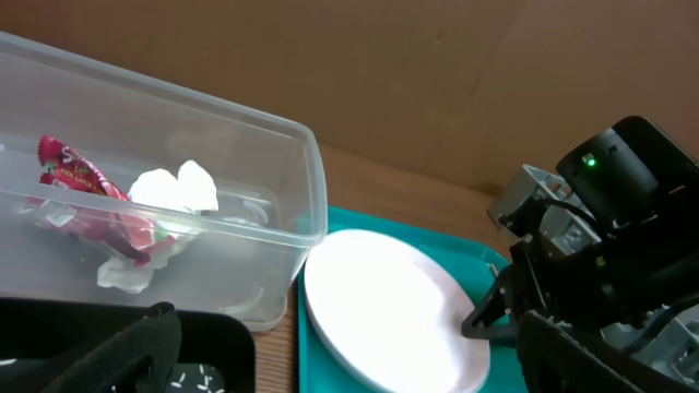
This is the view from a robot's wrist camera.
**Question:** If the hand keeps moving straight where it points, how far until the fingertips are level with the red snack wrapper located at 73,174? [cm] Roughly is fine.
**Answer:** 17 cm

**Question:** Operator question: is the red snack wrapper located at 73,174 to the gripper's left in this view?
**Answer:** Yes

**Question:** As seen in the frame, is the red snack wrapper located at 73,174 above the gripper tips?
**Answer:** Yes

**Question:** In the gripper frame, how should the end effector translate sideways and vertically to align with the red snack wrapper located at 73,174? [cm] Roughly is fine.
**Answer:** Left: 21 cm and down: 3 cm

